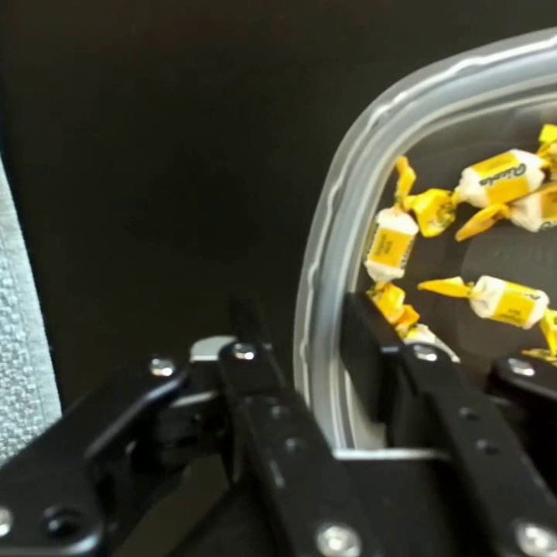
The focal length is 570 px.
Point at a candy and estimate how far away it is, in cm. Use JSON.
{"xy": [505, 302], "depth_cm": 18.3}
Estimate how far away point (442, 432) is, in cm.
9.3
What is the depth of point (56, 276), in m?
0.210
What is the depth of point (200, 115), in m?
0.196
